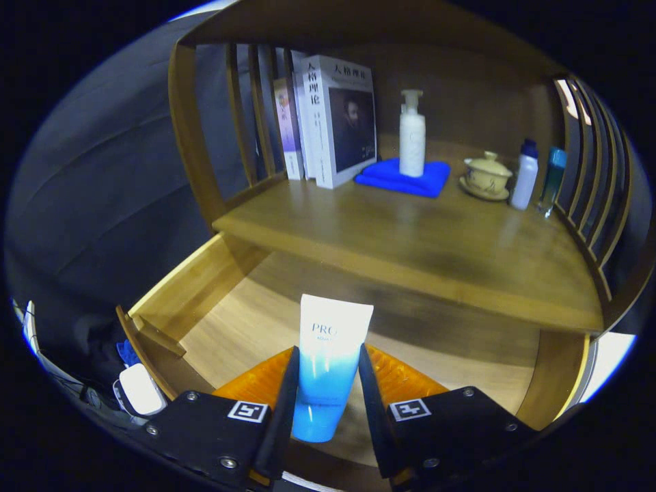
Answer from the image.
Give the depth of the worktop near column 430, row 253 relative to the camera. Use inches.
8.1 inches
How far apart, point to point, are the worktop near column 430, row 253 and the lidded cup near column 486, row 175, in inches?
8.0 inches
Say the depth of the pump bottle near column 412, row 133. Use inches.
12.0 inches
